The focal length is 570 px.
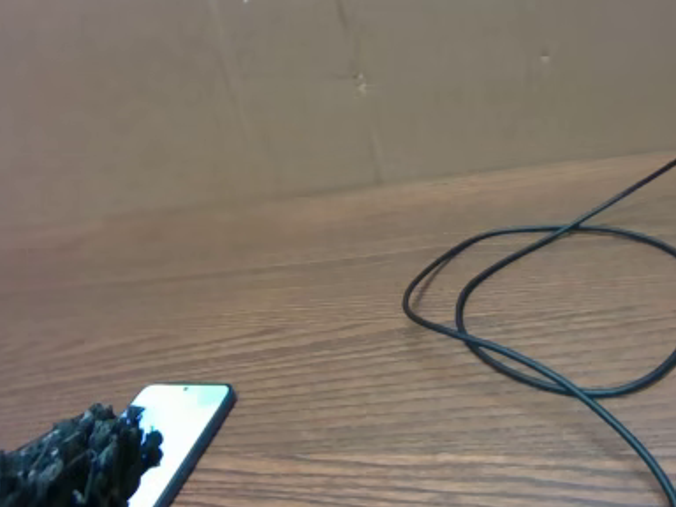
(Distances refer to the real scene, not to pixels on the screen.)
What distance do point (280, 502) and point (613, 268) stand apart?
281 mm

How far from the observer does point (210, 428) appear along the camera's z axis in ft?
1.235

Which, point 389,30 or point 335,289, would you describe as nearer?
point 335,289

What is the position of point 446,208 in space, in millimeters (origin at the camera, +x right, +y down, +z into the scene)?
(109, -45, 563)

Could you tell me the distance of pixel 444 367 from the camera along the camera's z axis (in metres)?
0.371

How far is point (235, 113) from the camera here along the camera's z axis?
26.20 inches

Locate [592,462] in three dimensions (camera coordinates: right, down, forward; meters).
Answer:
(0.130, 0.107, 0.280)

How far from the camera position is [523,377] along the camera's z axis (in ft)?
1.113

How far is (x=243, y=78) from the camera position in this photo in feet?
2.104

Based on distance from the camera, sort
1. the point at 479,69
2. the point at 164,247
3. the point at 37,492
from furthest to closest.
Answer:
1. the point at 164,247
2. the point at 479,69
3. the point at 37,492

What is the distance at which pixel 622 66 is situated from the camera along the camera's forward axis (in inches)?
20.52

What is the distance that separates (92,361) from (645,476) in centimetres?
41.7

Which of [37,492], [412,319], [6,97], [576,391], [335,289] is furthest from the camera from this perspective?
[6,97]

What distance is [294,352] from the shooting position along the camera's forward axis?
428 millimetres

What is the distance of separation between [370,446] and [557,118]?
39.9 centimetres

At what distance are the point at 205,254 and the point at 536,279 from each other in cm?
34.7

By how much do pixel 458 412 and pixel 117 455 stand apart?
0.883 ft

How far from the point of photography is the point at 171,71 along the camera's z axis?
662 millimetres

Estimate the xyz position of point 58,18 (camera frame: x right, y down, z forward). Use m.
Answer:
(-0.306, -0.262, 0.667)

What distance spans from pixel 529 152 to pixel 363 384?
344mm

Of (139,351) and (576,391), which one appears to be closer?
(576,391)

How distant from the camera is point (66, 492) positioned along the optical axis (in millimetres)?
83
